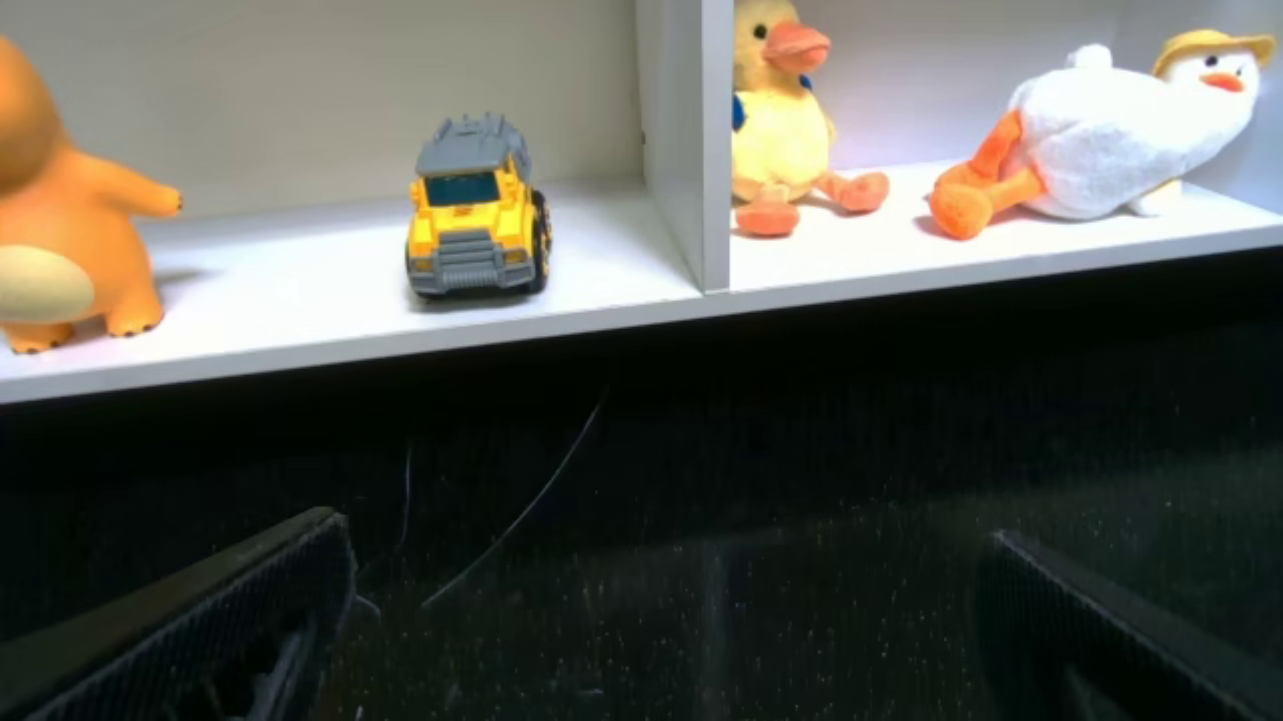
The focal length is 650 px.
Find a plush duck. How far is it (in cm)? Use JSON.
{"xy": [1107, 131], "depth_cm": 30.9}
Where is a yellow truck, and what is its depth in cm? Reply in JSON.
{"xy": [478, 243], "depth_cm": 29.0}
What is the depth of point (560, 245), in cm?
36.4
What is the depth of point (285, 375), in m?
0.416
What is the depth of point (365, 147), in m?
0.430
